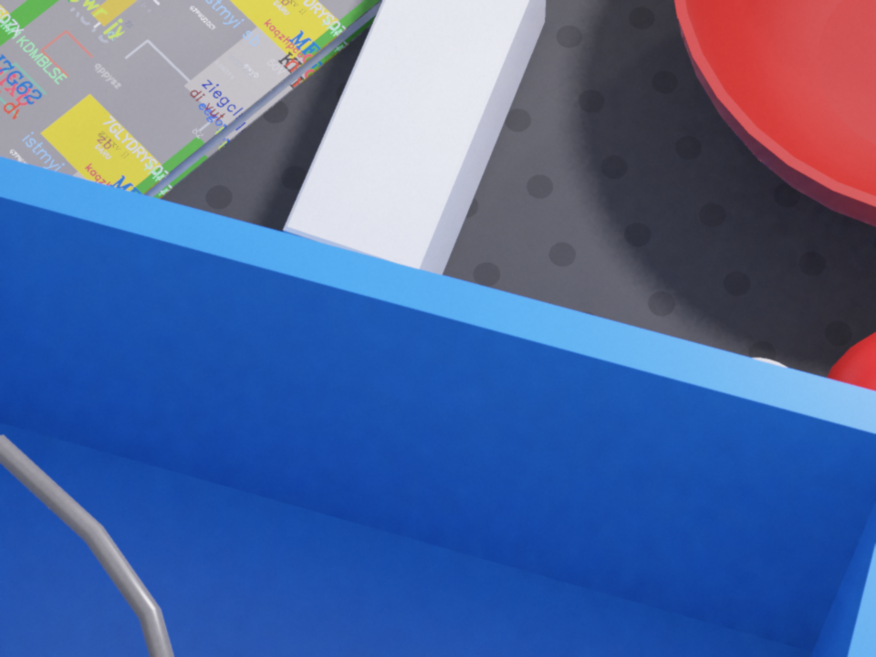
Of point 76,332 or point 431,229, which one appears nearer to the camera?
point 76,332

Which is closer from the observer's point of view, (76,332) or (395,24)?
(76,332)

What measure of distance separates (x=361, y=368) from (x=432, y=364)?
0.024 meters

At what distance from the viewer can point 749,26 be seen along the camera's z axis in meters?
0.791

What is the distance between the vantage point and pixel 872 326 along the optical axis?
0.767 m

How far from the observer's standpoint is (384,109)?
0.751m

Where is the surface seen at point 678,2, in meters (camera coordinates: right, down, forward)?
(0.069, -0.093, 0.740)

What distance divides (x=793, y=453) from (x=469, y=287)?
0.084 m

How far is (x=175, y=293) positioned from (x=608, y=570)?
6.37 inches

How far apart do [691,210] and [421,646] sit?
159 millimetres

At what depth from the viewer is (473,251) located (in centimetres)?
77.9

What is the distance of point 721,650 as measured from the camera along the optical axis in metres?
0.726

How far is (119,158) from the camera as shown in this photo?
781 millimetres

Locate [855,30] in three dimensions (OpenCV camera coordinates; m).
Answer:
(0.129, -0.092, 0.802)

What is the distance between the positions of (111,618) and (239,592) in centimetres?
3.7

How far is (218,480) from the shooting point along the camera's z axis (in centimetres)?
74.4

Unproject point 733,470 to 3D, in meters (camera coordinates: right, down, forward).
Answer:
(0.070, 0.034, 0.618)

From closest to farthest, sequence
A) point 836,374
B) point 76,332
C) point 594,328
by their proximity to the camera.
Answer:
1. point 594,328
2. point 76,332
3. point 836,374

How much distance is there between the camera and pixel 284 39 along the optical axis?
79.6 centimetres

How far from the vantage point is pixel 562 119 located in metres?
0.796

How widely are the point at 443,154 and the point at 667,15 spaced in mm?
107

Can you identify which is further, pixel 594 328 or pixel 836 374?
pixel 836 374

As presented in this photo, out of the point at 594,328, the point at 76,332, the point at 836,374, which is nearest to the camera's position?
the point at 594,328
